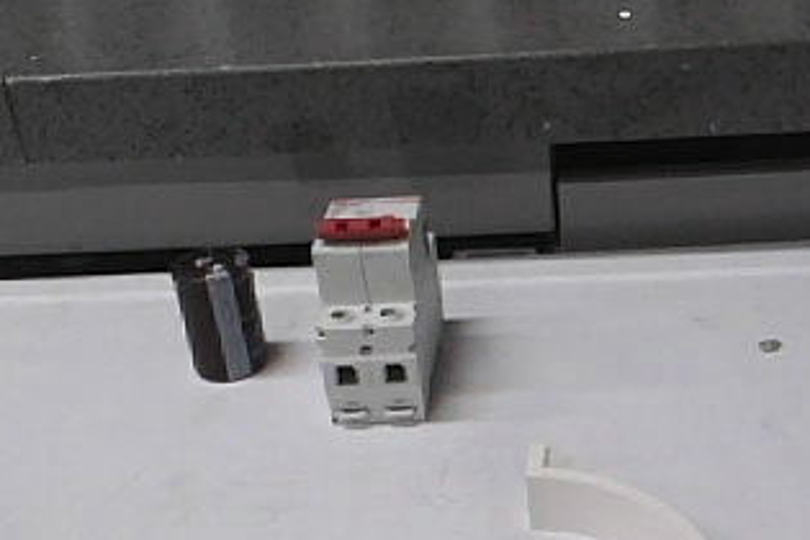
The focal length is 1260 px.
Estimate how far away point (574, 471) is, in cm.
40.1
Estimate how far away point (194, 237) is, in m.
0.59
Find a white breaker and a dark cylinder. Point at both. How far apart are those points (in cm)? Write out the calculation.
White breaker: at (374, 248), depth ≈ 44.7 cm
Dark cylinder: at (214, 281), depth ≈ 48.3 cm
Gap in the image plane ≈ 6.5 cm
Depth gap = 48.3 - 44.7 = 3.6 cm
Total distance = √(gap in the image plane² + depth gap²) = √(6.5² + 3.6²) = 7.4 cm
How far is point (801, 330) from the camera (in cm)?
50.4
